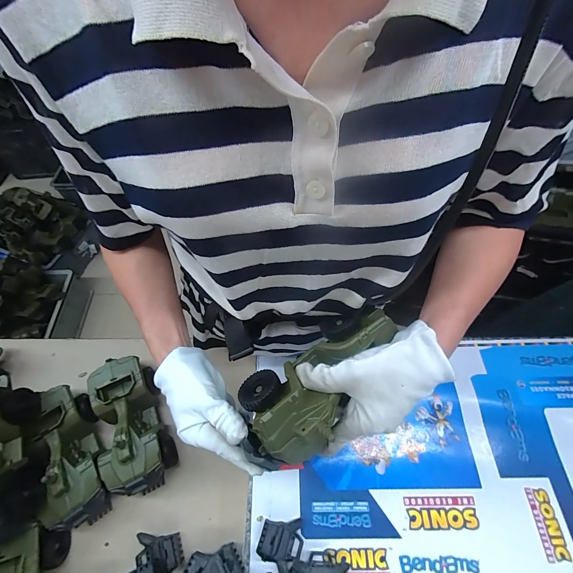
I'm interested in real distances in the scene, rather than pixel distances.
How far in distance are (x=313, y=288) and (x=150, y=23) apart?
212 mm

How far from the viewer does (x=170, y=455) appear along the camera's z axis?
42.8 centimetres

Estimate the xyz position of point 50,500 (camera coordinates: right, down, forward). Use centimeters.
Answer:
(-29.5, 26.7, 37.0)

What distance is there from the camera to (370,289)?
0.948 feet

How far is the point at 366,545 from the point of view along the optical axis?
394 millimetres

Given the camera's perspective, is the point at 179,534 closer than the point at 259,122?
No

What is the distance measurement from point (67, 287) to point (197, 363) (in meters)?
1.21

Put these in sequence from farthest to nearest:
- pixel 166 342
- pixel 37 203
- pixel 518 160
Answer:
pixel 37 203
pixel 166 342
pixel 518 160

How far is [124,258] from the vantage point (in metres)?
0.35

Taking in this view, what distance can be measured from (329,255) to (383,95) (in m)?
0.12

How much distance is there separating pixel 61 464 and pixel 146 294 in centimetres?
25.9

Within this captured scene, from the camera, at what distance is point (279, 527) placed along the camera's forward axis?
15.59 inches

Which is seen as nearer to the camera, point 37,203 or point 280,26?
point 280,26

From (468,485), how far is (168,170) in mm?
542

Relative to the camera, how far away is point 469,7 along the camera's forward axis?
0.456 ft

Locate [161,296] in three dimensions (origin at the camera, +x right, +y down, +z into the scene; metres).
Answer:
(-0.153, 0.012, 0.362)

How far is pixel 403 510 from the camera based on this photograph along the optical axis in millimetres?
411

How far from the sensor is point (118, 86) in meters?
0.17

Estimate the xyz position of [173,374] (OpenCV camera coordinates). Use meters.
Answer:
(-0.119, 0.093, 0.310)

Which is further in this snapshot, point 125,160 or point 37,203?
point 37,203

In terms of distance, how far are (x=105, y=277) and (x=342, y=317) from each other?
1472 millimetres

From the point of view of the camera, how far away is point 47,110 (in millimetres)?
210

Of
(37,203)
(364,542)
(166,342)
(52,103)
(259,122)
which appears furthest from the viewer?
(37,203)
